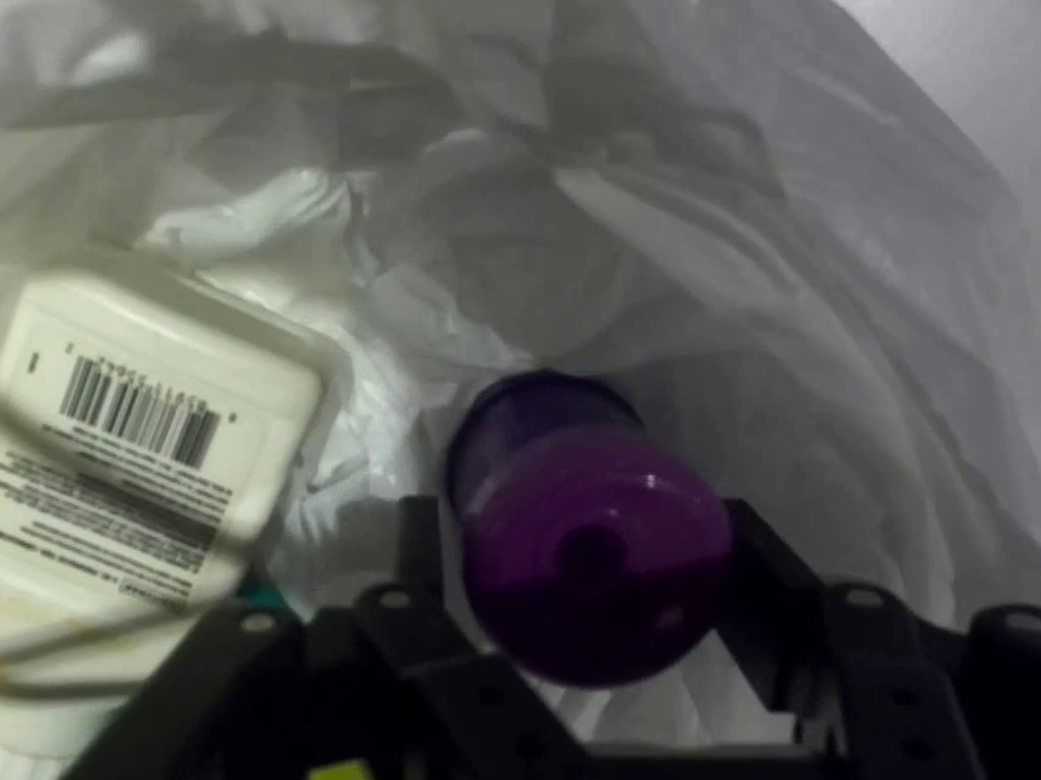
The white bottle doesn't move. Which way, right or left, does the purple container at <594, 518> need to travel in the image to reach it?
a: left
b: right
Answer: a: left
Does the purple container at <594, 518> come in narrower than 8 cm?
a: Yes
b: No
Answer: a: Yes
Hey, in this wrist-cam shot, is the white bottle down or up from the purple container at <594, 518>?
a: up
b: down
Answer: a: up
